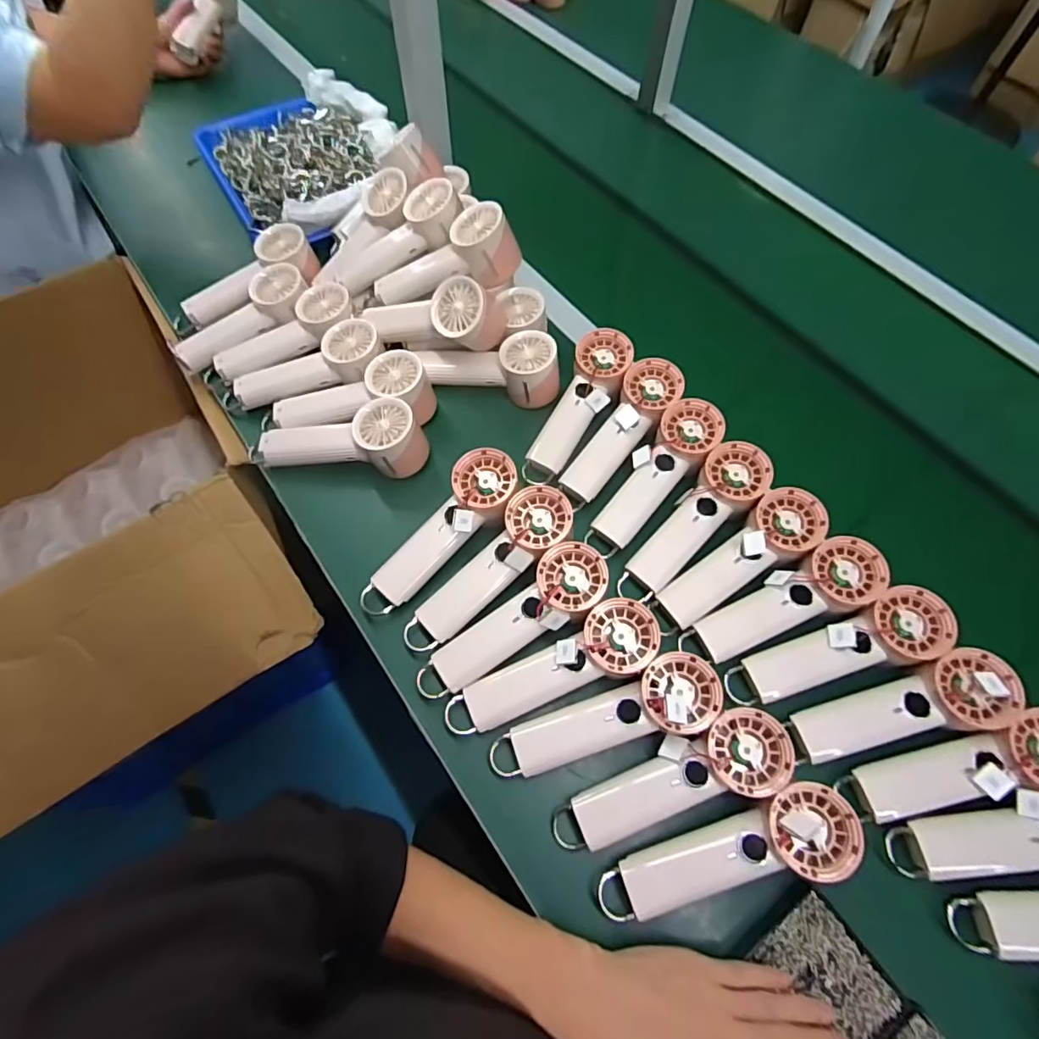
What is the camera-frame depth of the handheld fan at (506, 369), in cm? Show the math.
Edge pixels: (427, 376), (558, 349)
Physical size across the line of sight: about 15.1 cm
Size in the image = sqrt((558 - 427)^2 + (376 - 349)^2) = 134 px
Focal length: about 530 px
Distance from the camera = focal length * physical size / size in the image = 530 * 15.1 / 134 = 59.7 cm
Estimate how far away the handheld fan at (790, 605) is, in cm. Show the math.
Edge pixels: (710, 658), (880, 551)
Physical size across the line of sight: about 18.3 cm
Size in the image = sqrt((880 - 710)^2 + (658 - 551)^2) = 201 px
Distance from the camera = focal length * physical size / size in the image = 530 * 18.3 / 201 = 48.3 cm
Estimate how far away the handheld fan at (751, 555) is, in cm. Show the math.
Edge pixels: (666, 614), (819, 499)
Physical size across the line of sight: about 18.0 cm
Size in the image = sqrt((819 - 666)^2 + (614 - 499)^2) = 191 px
Distance from the camera = focal length * physical size / size in the image = 530 * 18.0 / 191 = 49.9 cm
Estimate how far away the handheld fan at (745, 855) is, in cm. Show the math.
Edge pixels: (599, 879), (863, 827)
Physical size across the line of sight: about 20.1 cm
Size in the image = sqrt((863 - 599)^2 + (879 - 827)^2) = 269 px
Distance from the camera = focal length * physical size / size in the image = 530 * 20.1 / 269 = 39.6 cm
